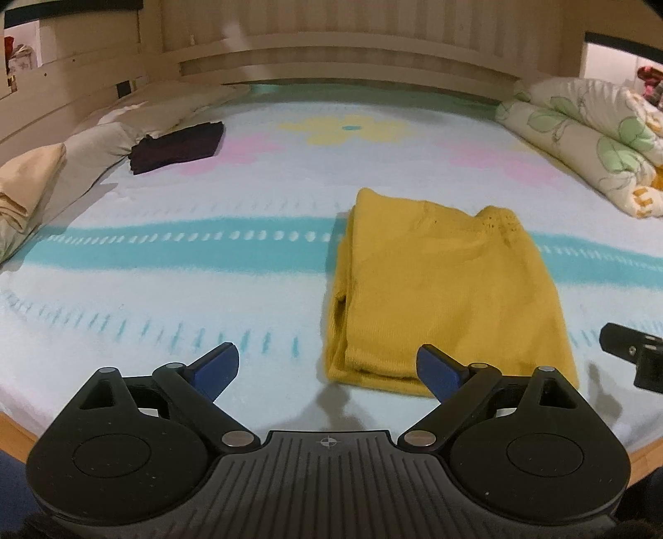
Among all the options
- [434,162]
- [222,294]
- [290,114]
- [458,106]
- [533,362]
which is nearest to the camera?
[533,362]

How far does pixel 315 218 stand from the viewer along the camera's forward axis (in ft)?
1.18

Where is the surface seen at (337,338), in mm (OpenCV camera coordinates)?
(6, 42, 224)

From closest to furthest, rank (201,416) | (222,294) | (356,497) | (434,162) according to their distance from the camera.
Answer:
(356,497) → (201,416) → (222,294) → (434,162)

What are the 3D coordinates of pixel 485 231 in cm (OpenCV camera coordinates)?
(16.0, -5.1, 28.9)

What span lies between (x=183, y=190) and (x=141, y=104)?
2.223 ft

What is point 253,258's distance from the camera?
11.84 inches

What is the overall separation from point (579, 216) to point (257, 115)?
815mm

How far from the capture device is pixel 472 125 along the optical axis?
778 mm

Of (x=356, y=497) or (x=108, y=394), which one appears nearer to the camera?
(x=356, y=497)

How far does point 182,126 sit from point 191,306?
730mm

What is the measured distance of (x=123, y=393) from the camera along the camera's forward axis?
0.233 feet

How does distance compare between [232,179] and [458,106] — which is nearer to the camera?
[232,179]

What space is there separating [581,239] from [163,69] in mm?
1504

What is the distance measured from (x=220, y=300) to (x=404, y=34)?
1.28 m

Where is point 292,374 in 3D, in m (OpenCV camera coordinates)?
(-0.026, 0.063, 0.206)

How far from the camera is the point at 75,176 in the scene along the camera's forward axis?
423mm

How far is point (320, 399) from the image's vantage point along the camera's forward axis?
19.2cm

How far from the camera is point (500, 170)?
1.690 feet

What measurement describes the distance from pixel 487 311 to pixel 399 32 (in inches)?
49.50

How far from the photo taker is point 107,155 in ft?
1.73

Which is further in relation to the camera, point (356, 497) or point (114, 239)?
point (114, 239)

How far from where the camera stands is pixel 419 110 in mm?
855
